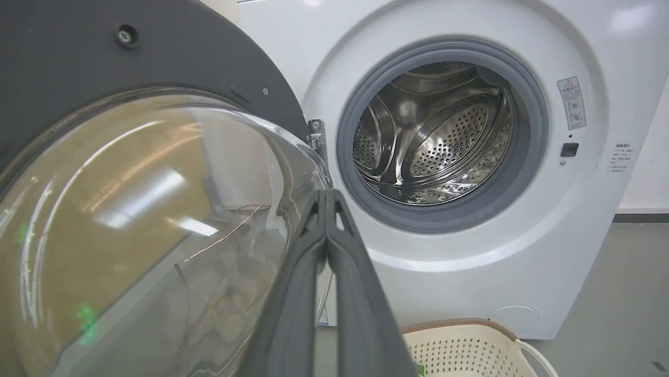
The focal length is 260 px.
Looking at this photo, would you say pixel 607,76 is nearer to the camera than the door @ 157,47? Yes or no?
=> no
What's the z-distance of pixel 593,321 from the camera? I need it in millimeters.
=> 597 millimeters
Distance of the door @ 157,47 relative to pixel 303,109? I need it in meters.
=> 0.255 meters
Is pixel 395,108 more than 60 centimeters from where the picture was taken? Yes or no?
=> yes
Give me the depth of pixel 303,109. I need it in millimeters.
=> 425 millimeters
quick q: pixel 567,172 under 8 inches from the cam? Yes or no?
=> no
